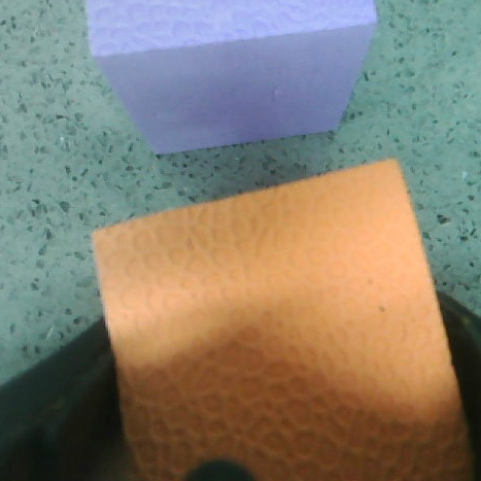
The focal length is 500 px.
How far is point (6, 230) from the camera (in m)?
0.154
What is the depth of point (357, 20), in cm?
10.6
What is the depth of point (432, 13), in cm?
17.5
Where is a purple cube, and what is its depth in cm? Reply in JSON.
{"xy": [212, 66], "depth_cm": 11.3}
